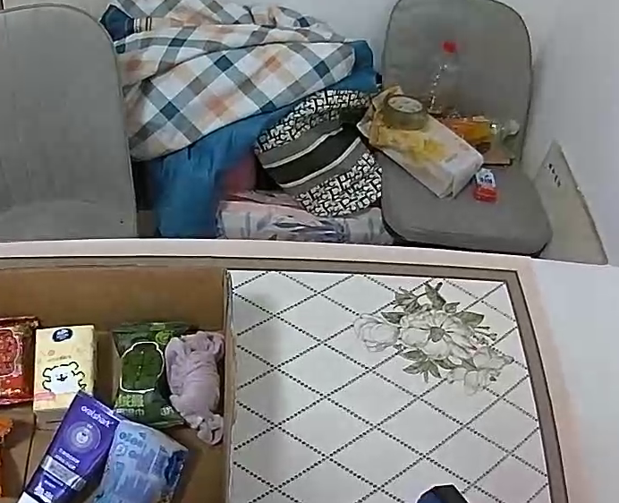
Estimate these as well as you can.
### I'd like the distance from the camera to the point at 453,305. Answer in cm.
about 67.8 cm

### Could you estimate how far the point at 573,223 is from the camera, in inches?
about 44.5 in

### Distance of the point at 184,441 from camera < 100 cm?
yes

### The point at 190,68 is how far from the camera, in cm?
about 106.0 cm

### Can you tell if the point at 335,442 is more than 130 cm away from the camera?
no

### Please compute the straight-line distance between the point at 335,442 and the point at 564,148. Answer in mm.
about 979 mm

